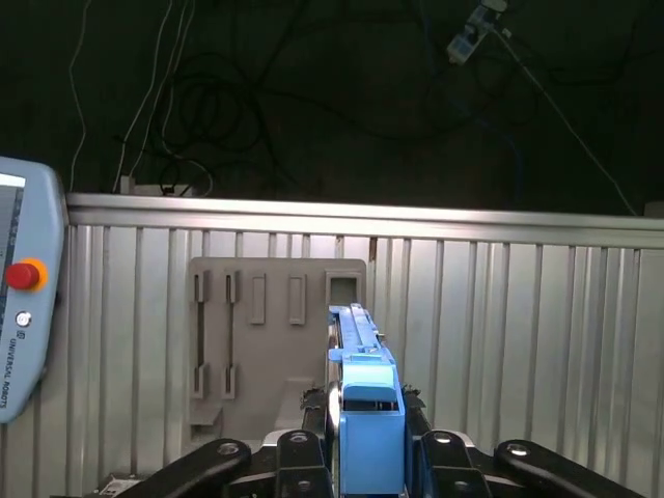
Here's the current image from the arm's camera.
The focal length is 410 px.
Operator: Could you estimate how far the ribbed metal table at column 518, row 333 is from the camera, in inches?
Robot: approximately 19in
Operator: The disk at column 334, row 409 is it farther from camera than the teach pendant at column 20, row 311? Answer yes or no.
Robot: no
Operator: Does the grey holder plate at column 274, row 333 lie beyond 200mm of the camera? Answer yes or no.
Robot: yes
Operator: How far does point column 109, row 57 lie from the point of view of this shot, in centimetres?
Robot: approximately 133cm
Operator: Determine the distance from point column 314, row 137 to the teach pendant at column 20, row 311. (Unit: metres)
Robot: approximately 1.01m
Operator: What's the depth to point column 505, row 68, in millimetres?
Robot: approximately 1300mm
